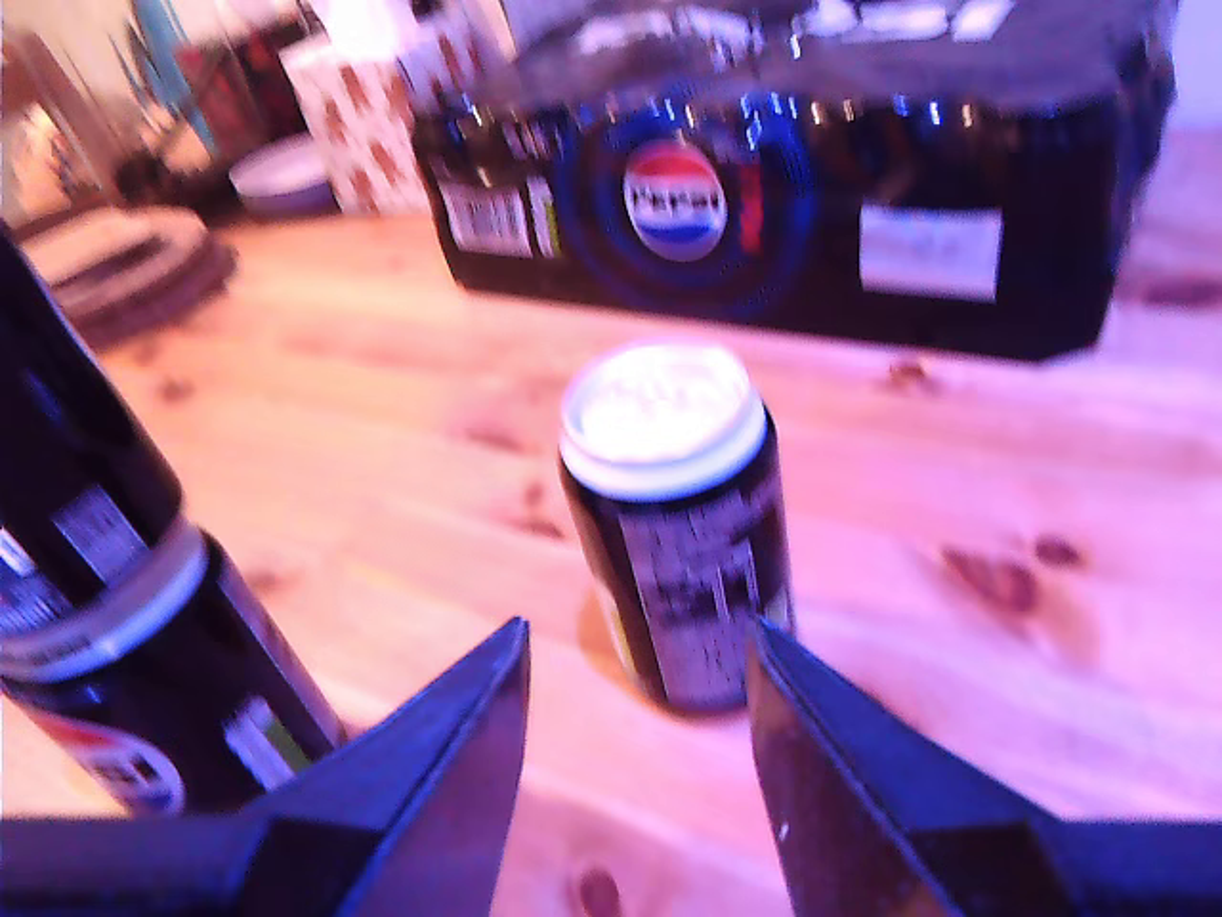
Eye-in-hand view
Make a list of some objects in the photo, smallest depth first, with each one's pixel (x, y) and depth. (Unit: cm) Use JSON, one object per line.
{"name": "black soda can", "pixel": [86, 495], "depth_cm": 20.8}
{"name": "black soda can", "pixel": [669, 451], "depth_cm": 22.5}
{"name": "black soda can", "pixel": [180, 694], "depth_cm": 23.6}
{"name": "black Pepsi multipack", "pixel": [948, 174], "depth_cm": 36.8}
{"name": "round wooden board", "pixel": [159, 274], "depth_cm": 62.9}
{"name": "white patterned box", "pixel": [358, 111], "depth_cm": 66.4}
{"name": "white bowl", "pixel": [289, 176], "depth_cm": 76.3}

